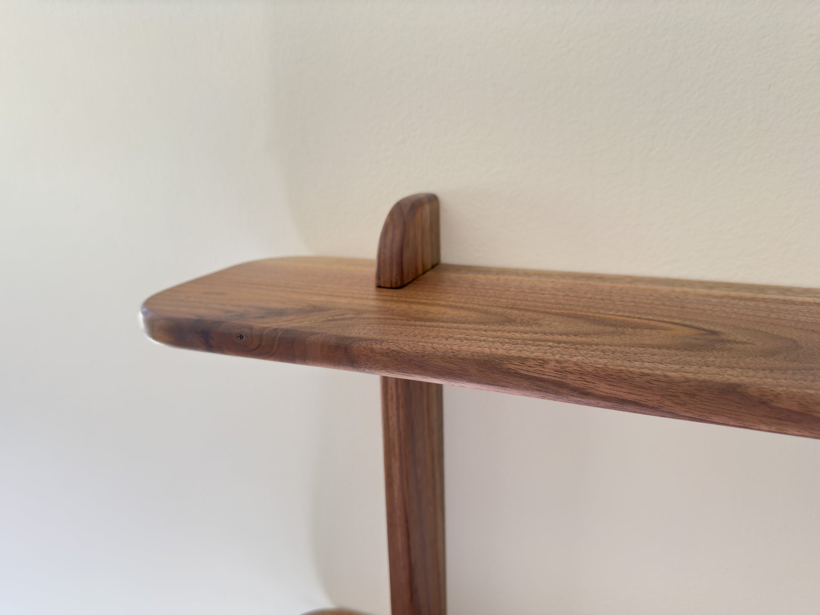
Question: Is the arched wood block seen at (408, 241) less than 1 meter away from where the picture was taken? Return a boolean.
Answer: true

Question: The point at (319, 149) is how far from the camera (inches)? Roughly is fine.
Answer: 22 inches

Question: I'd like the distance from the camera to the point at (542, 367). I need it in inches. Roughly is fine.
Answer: 15 inches

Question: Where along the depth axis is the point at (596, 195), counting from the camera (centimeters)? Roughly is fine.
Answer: 50 centimeters

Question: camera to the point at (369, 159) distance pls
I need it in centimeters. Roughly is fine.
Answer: 55 centimeters

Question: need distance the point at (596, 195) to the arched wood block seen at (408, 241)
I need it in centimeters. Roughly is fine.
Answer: 12 centimeters

